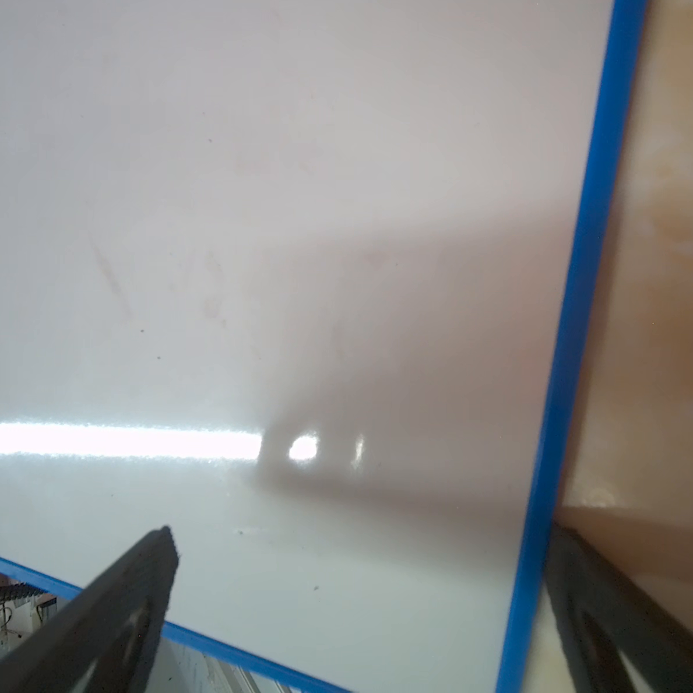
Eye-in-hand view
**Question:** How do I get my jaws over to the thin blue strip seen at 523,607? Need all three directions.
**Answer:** right: 4.3cm, down: 1.5cm and back: 0.1cm

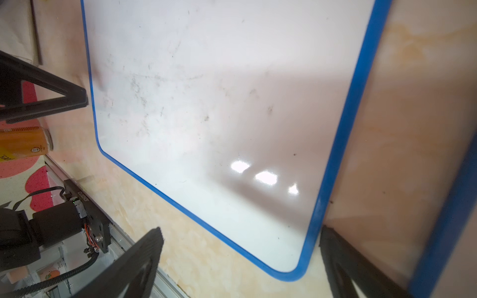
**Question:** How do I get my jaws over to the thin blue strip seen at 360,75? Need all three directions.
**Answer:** right: 5.6cm, up: 8.1cm and forward: 2.1cm

